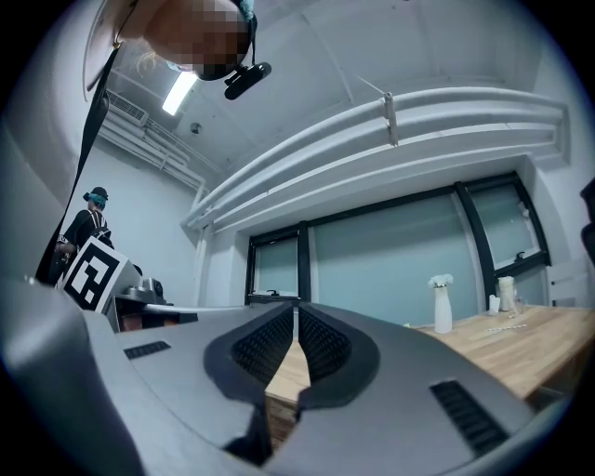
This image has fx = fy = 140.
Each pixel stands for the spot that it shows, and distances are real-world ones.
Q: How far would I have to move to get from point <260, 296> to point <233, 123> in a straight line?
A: roughly 2.512 m
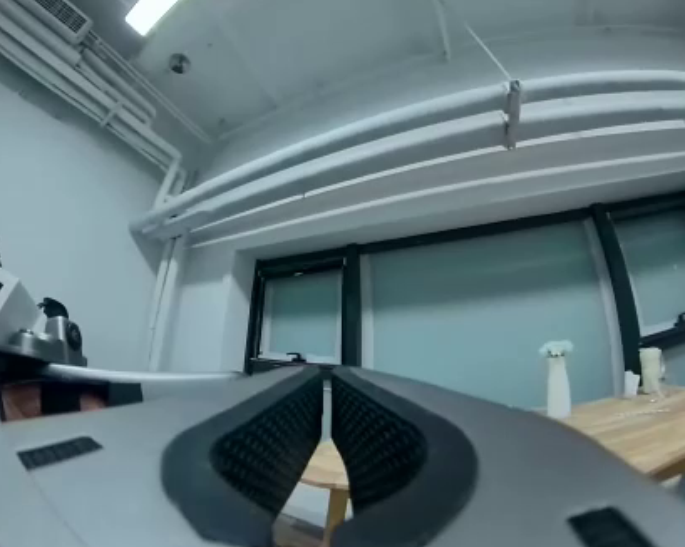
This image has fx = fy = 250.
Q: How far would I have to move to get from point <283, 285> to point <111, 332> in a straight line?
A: roughly 1.576 m
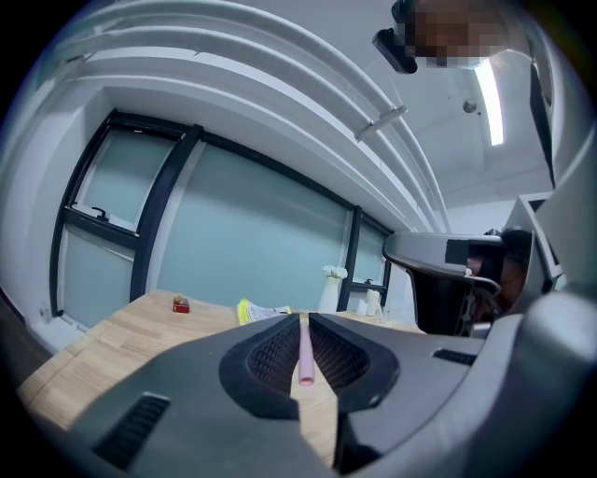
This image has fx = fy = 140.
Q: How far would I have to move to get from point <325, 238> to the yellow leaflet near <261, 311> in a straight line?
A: roughly 0.914 m
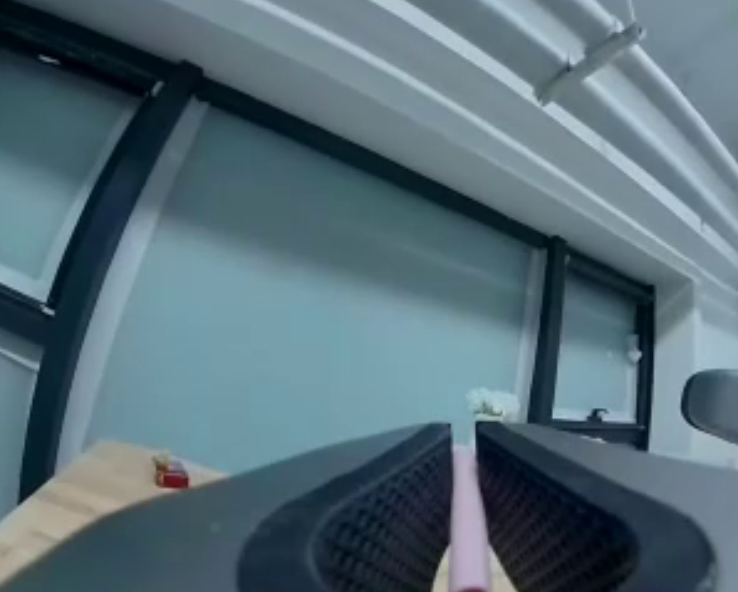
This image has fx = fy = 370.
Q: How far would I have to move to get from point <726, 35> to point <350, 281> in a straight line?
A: roughly 2.707 m
